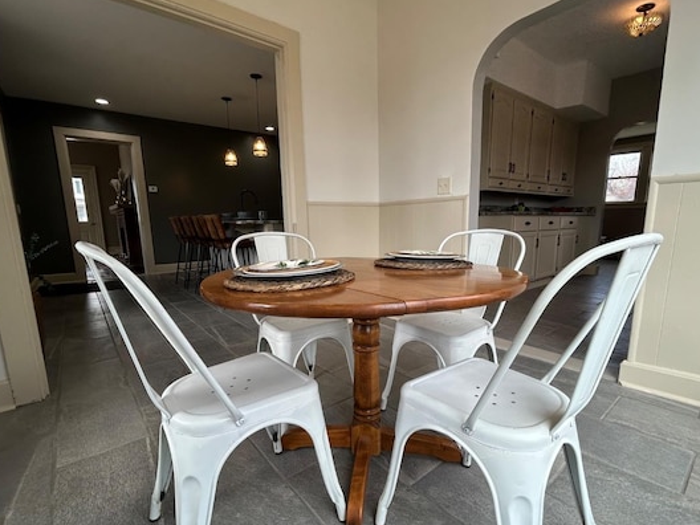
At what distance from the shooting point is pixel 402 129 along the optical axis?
2784mm

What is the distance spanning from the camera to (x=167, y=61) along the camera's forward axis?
4.00 meters

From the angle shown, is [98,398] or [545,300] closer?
[545,300]

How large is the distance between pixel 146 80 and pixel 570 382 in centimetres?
545

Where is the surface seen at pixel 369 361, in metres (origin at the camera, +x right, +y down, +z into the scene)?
(0.07, 0.35, 1.19)

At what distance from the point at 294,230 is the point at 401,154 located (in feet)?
3.46

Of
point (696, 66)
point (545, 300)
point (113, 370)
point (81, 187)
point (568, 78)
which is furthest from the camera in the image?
point (81, 187)

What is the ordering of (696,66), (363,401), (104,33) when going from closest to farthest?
(363,401), (696,66), (104,33)

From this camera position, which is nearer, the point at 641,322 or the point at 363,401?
the point at 363,401

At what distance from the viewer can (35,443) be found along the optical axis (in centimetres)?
141

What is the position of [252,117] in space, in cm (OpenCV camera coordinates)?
(-167, -249, 618)

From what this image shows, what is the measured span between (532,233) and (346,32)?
299cm

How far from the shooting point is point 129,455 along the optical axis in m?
1.32

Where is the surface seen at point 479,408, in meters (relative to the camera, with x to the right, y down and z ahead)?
(0.28, 0.32, 0.71)

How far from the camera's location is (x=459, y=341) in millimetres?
1300

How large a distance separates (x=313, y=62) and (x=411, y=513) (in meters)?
2.79

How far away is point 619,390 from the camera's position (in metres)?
1.67

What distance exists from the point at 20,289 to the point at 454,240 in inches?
99.4

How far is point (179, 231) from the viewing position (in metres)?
5.06

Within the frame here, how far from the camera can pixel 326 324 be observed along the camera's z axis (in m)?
1.44

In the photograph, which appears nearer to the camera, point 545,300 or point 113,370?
point 545,300

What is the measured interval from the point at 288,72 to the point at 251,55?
1660mm

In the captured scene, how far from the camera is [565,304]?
11.1 feet
